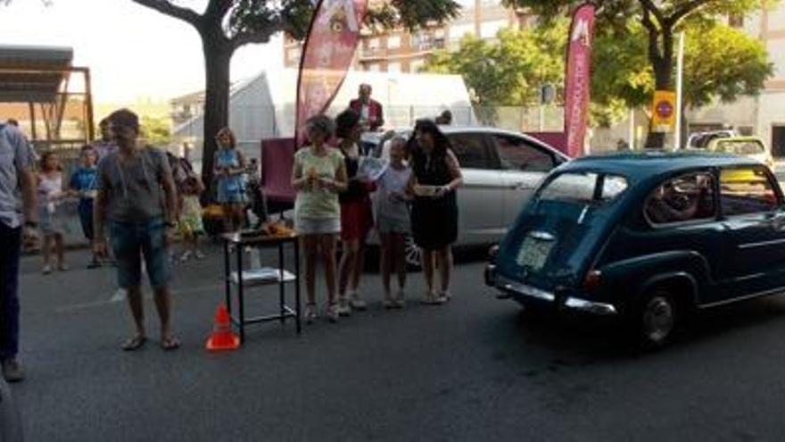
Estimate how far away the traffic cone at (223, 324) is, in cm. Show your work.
Endpoints: (223, 302), (223, 350)
Actual size ≈ 36.3 cm
Apparent size = 350 - 302 = 48 px
Focal length ≈ 880 px
Distance from the camera = focal length * actual size / apparent size = 880 * 36.3 / 48 = 665.5 cm
